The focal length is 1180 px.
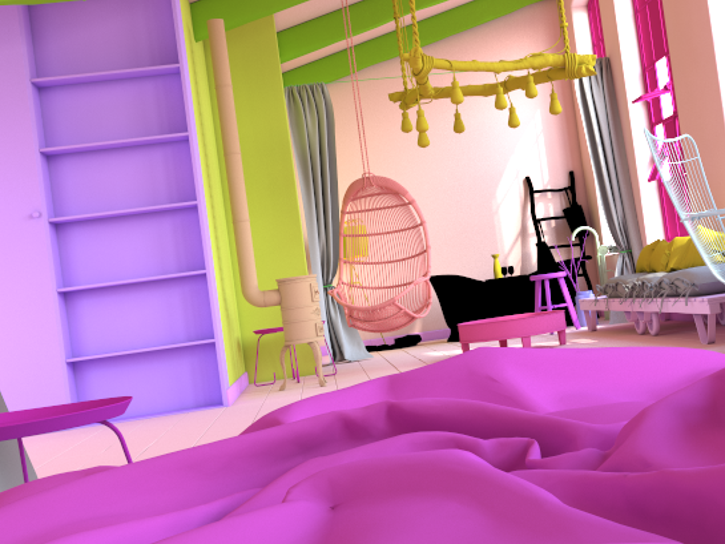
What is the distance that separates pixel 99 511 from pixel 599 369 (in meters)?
0.93

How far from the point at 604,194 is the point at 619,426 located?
35.0ft

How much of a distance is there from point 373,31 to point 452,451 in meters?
12.2

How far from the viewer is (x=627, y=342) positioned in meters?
8.79

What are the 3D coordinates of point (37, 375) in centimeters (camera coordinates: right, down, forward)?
(-212, 68, 805)

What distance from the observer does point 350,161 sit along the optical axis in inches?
537

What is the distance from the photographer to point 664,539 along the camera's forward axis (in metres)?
0.98

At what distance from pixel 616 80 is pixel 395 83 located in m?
2.91

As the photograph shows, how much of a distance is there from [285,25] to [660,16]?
3548mm

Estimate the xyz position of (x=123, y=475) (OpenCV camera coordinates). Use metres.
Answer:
(-0.31, 0.26, 1.57)

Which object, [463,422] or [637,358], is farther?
[637,358]

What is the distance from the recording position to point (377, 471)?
130cm

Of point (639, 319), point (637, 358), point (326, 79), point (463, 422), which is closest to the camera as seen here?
point (463, 422)

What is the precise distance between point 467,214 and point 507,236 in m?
0.53

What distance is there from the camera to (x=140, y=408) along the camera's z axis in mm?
8321

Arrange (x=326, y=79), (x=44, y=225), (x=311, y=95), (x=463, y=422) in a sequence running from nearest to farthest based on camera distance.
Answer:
(x=463, y=422)
(x=44, y=225)
(x=311, y=95)
(x=326, y=79)

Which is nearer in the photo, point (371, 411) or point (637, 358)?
point (371, 411)

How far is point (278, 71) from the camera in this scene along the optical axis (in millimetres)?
10376

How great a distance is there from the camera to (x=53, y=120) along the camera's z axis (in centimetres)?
835

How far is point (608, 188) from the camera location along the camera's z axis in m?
11.8

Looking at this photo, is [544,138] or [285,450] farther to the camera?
[544,138]

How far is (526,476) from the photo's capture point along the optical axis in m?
1.31

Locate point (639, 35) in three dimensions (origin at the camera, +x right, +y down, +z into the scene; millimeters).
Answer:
(2746, -2357, 11482)
